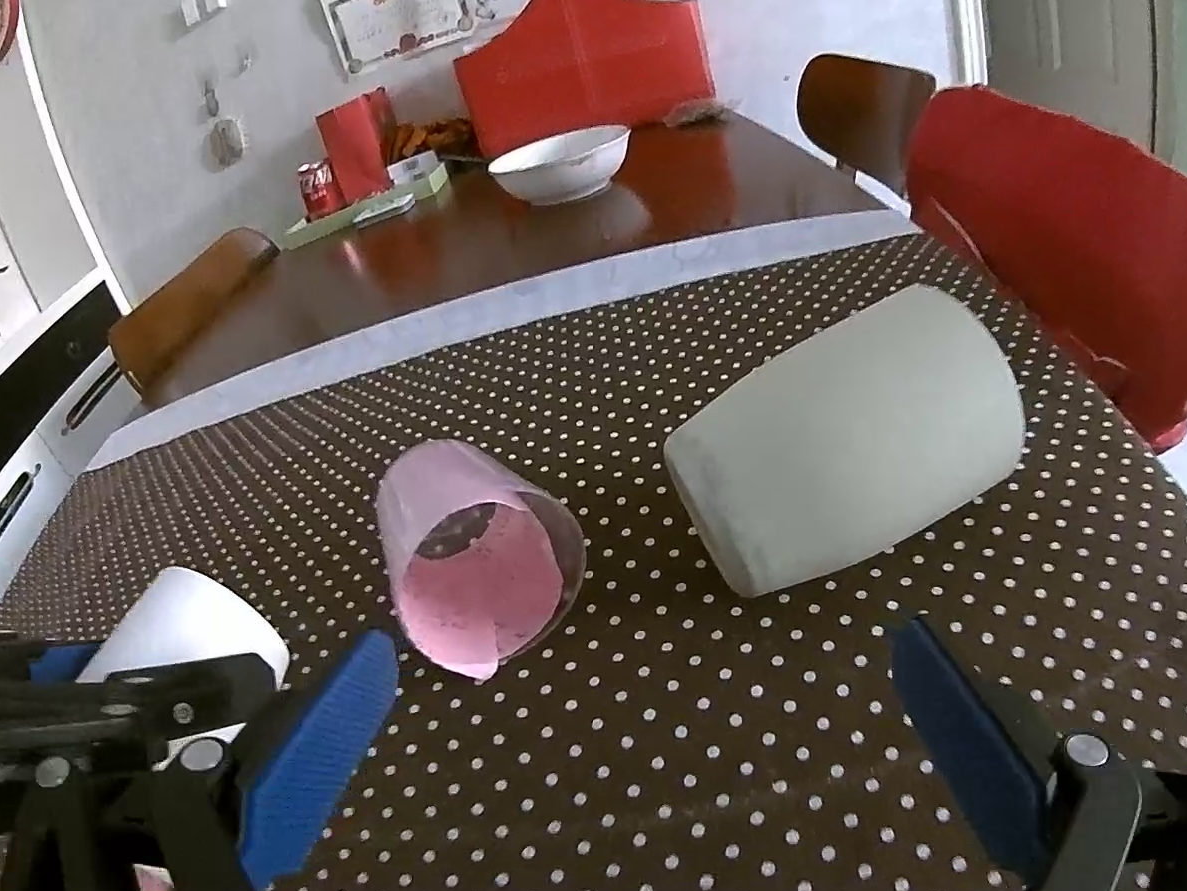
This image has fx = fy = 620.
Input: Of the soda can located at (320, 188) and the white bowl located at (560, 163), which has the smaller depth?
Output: The white bowl
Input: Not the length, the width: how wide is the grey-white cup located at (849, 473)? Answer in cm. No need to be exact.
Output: 7 cm
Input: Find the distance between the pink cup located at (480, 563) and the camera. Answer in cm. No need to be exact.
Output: 24 cm
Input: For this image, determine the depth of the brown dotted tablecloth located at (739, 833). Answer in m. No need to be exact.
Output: 0.15 m
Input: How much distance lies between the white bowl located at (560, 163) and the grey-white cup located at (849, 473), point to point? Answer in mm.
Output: 549 mm
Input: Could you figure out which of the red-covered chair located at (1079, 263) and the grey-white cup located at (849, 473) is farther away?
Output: The red-covered chair
